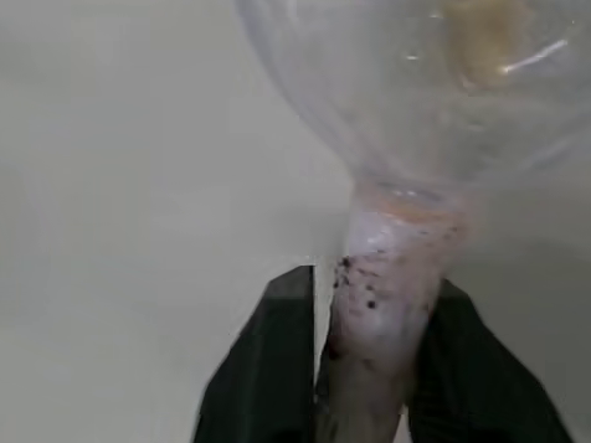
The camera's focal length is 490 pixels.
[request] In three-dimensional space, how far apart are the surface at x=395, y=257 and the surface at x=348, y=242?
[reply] 0.7 centimetres
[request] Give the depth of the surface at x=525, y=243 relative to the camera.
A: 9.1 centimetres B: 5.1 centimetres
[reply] A
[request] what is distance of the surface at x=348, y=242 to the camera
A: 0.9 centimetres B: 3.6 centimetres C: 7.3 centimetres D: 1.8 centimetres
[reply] C
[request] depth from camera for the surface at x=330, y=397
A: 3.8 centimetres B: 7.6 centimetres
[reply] B
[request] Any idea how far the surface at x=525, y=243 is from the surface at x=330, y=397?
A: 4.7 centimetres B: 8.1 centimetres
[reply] A
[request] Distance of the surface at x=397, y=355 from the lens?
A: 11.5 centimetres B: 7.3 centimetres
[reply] B
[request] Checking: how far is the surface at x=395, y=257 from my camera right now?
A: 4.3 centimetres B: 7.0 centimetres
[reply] B
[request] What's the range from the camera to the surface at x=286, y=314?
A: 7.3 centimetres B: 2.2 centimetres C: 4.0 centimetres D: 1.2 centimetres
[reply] A
